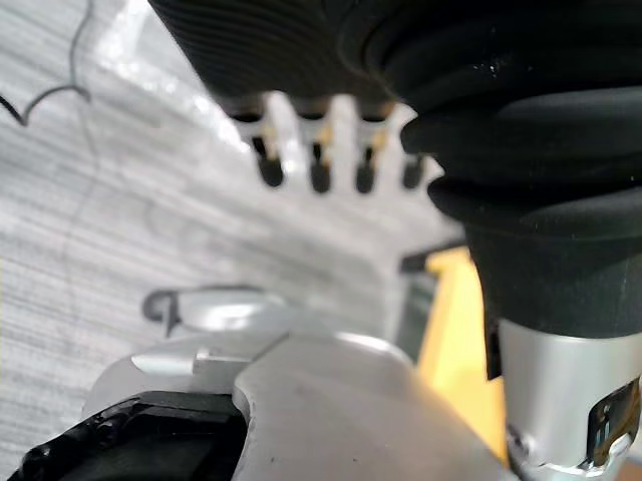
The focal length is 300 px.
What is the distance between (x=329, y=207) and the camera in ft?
1.973

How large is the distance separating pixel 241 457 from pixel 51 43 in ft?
2.181

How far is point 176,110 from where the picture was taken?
517mm

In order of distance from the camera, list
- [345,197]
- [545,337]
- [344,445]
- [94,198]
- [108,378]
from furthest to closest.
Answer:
[345,197] > [94,198] > [108,378] > [344,445] > [545,337]

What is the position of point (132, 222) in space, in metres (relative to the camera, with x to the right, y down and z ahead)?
(-0.304, -0.039, 0.466)

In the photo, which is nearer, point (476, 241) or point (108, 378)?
point (476, 241)

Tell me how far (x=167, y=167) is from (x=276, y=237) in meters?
0.211

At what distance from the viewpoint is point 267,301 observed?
20.62 inches

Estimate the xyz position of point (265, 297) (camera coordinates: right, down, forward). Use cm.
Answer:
(-11.3, 8.4, 52.3)

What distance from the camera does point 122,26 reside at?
0.503m

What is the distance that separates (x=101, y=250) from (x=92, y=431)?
451mm

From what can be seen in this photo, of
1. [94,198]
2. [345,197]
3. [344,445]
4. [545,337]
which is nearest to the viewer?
[545,337]

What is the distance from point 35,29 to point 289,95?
0.623 m

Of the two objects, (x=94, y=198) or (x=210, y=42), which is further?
(x=94, y=198)

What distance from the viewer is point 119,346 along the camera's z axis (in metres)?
0.433

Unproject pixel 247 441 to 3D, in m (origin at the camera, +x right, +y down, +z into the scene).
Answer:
(-0.025, 0.059, 0.092)

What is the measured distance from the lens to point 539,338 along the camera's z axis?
6.7 cm

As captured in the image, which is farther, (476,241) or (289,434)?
(289,434)

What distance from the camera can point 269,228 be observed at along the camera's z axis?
54.7 centimetres

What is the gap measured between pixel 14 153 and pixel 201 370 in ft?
1.733

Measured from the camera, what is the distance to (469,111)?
56 mm

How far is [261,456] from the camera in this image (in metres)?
0.084

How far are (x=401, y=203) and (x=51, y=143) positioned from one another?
0.614 m
